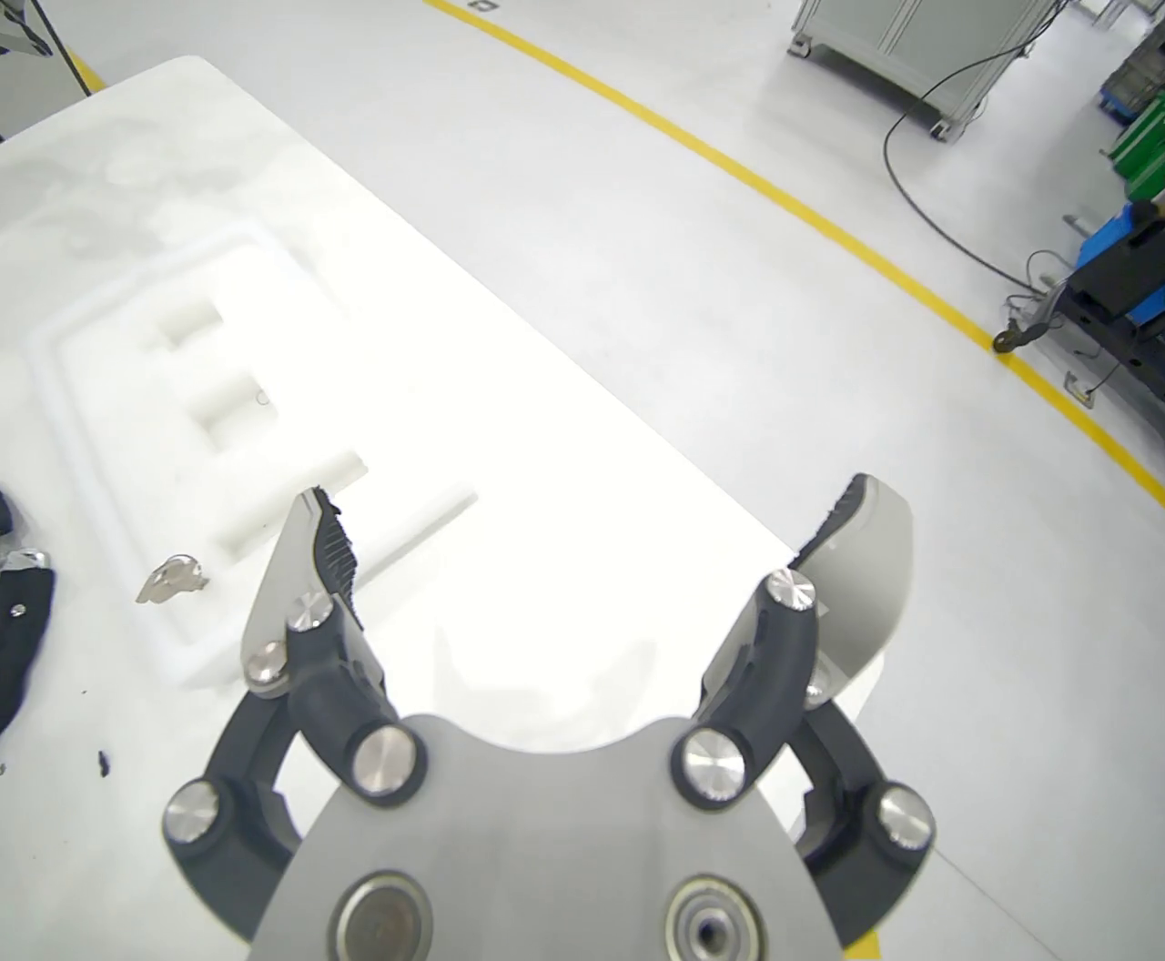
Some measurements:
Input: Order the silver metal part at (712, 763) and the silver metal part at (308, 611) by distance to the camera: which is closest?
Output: The silver metal part at (712, 763)
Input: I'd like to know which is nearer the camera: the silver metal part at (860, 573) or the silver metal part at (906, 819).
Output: The silver metal part at (906, 819)
